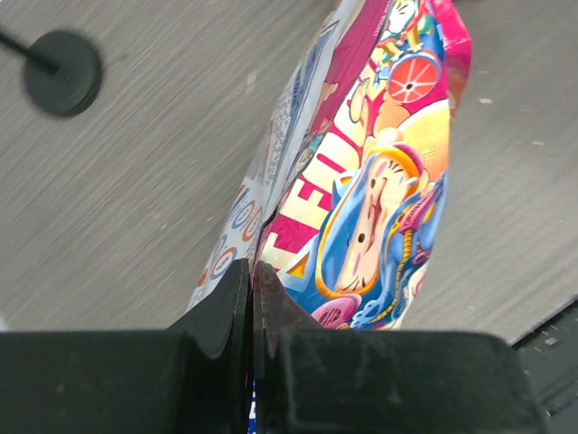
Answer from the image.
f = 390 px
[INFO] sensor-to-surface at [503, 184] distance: 39.6 centimetres
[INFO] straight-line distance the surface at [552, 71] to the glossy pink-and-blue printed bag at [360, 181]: 34.3 centimetres
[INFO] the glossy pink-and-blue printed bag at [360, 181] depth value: 16.7 centimetres
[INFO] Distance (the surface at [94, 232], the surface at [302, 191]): 38.5 centimetres
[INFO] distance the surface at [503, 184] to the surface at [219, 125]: 29.8 centimetres
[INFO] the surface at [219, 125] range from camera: 43.7 centimetres
